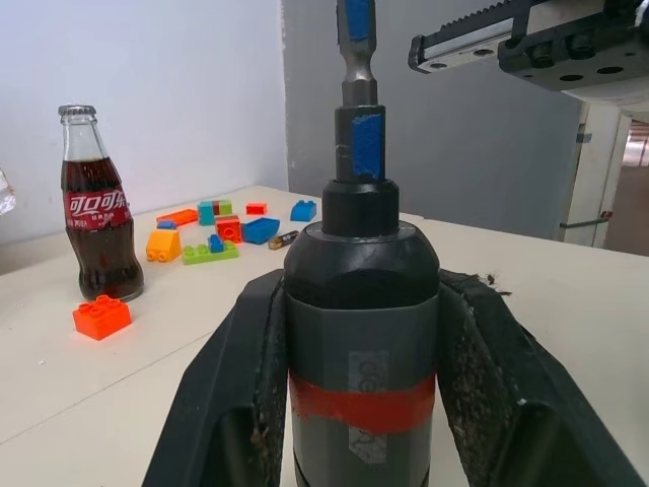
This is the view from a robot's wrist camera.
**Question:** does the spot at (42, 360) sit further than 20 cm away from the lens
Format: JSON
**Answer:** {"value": true}

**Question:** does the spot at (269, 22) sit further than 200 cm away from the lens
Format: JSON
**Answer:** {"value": false}

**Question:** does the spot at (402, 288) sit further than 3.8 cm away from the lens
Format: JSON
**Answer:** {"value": true}

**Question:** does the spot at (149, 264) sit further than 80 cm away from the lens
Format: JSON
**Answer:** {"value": false}

